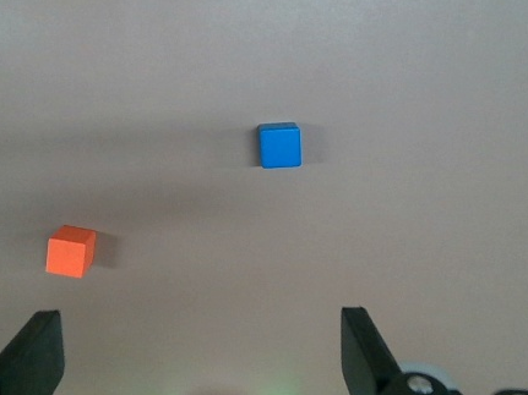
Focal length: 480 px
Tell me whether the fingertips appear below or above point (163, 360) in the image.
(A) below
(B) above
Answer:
(B)
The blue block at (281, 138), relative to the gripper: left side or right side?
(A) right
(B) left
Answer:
(A)
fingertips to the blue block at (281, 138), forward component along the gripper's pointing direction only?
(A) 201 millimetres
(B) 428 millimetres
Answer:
(B)
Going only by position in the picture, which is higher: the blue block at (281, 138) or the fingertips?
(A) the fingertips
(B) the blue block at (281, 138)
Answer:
(B)
